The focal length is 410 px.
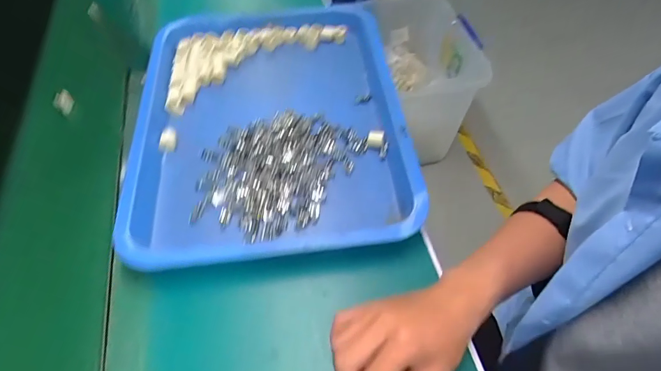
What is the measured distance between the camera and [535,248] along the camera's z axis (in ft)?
1.309

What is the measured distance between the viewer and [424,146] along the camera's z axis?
1384 millimetres

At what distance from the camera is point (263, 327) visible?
1.413ft

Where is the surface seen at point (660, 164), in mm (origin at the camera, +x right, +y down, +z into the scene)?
(198, -13, 245)

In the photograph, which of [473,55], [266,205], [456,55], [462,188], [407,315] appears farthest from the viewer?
[462,188]

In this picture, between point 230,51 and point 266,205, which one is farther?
point 230,51

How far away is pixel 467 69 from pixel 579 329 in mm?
1047

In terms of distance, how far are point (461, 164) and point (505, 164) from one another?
0.796 ft

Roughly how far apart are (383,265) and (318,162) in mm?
156

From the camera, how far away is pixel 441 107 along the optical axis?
124.9 centimetres

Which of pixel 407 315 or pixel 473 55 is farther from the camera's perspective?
pixel 473 55

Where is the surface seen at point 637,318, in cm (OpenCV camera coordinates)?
(18.9, 8.2, 25.1)

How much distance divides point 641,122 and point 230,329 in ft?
1.351

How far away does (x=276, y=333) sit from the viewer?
0.431m

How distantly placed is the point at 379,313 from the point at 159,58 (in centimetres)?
48.1

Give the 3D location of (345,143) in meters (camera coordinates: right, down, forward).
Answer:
(0.020, -0.056, 0.541)

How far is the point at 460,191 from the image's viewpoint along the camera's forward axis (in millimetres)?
1654

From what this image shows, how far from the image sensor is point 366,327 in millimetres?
353

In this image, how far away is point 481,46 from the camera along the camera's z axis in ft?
3.856

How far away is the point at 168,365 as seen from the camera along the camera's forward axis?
40.5 cm

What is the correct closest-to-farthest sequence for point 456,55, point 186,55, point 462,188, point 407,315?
point 407,315 → point 186,55 → point 456,55 → point 462,188

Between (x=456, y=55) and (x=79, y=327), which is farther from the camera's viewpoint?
(x=456, y=55)

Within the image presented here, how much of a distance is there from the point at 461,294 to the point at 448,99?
3.141 ft
